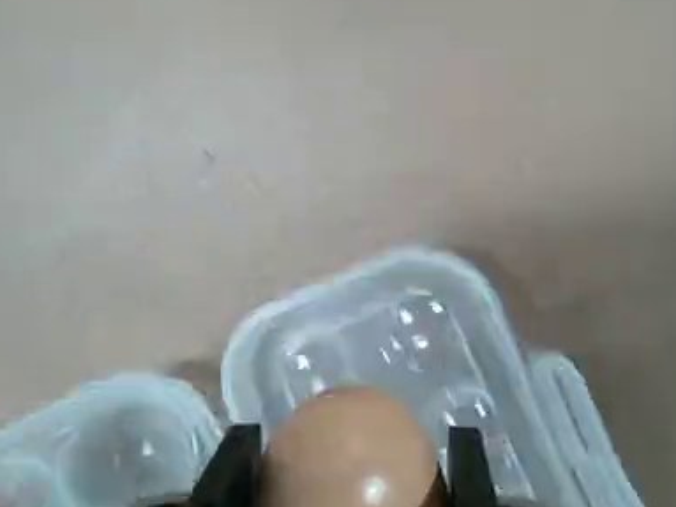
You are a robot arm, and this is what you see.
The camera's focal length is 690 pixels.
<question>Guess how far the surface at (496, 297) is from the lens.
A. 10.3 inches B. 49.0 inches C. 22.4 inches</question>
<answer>A. 10.3 inches</answer>
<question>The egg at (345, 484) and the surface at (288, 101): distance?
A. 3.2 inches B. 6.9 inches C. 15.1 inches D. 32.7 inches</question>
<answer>B. 6.9 inches</answer>
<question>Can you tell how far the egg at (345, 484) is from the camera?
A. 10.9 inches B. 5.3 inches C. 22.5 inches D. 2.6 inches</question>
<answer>B. 5.3 inches</answer>
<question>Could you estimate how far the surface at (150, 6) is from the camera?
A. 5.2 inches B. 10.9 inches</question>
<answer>B. 10.9 inches</answer>
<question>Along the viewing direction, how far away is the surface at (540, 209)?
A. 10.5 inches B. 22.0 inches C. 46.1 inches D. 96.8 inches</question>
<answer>A. 10.5 inches</answer>
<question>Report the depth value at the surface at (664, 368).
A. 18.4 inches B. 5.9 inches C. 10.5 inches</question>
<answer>C. 10.5 inches</answer>
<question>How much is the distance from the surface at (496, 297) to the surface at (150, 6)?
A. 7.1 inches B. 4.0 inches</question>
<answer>A. 7.1 inches</answer>
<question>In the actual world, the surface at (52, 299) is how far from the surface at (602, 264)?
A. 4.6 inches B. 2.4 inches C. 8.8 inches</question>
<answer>C. 8.8 inches</answer>
